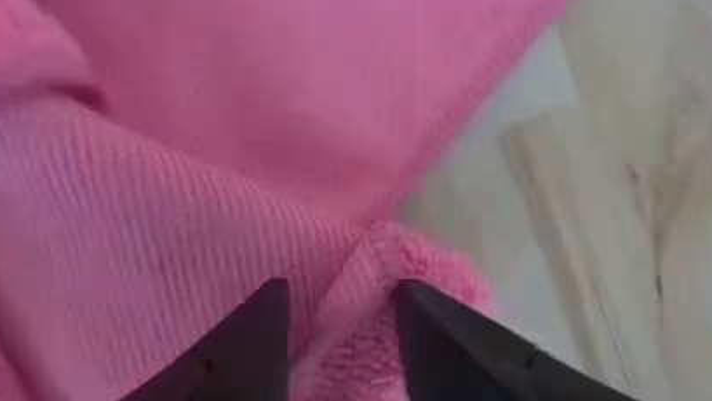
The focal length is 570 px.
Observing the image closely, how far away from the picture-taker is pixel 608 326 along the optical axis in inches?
5.72

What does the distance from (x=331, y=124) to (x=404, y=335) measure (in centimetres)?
4.5

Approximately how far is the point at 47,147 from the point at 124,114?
0.019 meters

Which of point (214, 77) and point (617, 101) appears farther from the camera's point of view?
point (617, 101)

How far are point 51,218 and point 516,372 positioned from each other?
0.273 feet

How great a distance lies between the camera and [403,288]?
0.338ft

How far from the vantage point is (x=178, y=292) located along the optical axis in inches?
4.22

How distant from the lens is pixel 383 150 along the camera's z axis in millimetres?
121

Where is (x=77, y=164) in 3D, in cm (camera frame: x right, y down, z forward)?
(-5.1, -0.7, 9.8)

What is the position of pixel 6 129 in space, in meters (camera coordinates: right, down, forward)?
(-0.062, -0.013, 0.094)

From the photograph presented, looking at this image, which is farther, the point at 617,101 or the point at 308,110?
the point at 617,101

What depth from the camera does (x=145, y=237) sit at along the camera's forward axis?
10.4cm

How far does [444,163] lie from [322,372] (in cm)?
5.4

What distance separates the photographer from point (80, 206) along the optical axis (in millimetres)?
100

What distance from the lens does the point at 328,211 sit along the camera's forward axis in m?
0.119

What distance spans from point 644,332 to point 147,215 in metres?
0.122

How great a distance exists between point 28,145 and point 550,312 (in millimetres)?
121

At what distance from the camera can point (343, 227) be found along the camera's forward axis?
0.379 ft

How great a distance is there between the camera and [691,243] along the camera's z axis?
0.481 feet

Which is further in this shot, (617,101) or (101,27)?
(617,101)

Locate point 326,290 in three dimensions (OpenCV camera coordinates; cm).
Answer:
(-0.6, 1.8, 11.3)
